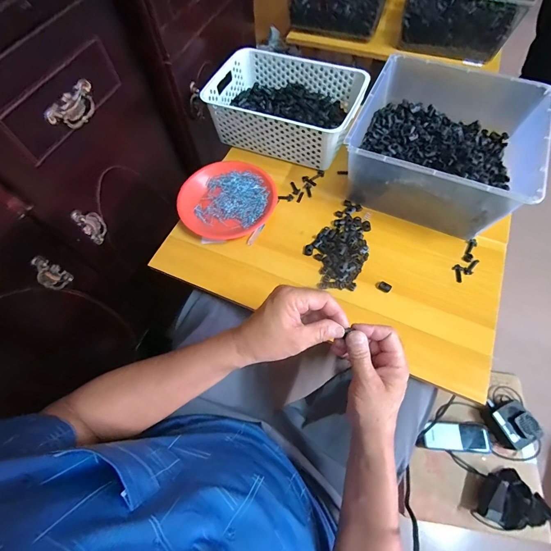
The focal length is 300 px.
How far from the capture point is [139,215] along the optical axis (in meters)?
0.658

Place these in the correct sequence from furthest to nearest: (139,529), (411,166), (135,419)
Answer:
(411,166)
(135,419)
(139,529)

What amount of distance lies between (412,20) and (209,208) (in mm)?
744

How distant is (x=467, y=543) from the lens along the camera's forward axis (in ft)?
2.594

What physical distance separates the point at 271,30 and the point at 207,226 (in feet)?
4.656

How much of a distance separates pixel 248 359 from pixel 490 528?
625 millimetres

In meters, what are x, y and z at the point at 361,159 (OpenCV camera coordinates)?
(0.145, -0.194, 0.508)

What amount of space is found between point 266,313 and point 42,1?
1.506 ft

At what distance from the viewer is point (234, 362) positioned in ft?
1.103

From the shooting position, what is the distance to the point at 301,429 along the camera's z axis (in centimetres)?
51.2

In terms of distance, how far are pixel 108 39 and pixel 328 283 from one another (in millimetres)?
520

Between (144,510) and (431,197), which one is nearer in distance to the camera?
(144,510)

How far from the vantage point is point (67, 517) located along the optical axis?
0.209m

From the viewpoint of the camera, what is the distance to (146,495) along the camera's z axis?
25.3 centimetres

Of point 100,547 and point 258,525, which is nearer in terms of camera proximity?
point 100,547

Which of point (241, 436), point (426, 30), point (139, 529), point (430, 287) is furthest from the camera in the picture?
point (426, 30)

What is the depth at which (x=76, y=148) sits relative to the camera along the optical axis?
0.490m

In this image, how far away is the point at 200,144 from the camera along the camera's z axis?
74.2 cm

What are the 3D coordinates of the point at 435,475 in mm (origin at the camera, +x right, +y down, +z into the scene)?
(331, 414, 626)

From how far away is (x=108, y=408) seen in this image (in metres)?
0.334

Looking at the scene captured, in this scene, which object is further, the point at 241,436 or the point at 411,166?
the point at 411,166

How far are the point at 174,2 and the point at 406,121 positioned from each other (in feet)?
1.563

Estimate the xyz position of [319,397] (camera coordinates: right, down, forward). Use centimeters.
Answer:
(8.3, 23.2, 57.6)
